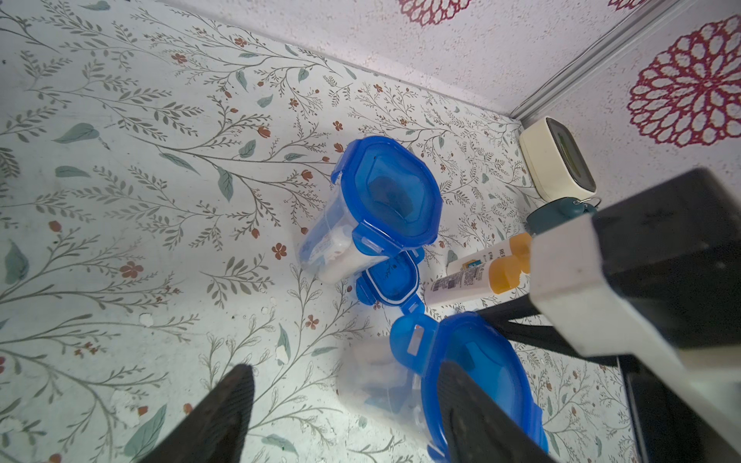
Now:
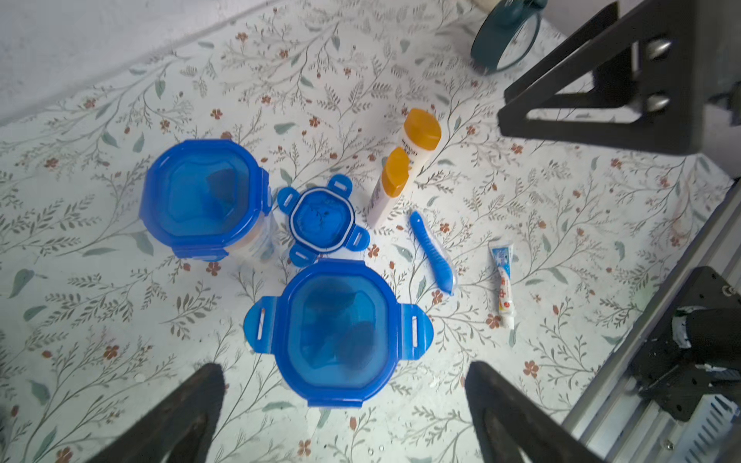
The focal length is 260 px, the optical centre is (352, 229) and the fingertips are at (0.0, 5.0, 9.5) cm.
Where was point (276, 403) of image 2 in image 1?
[279, 440]
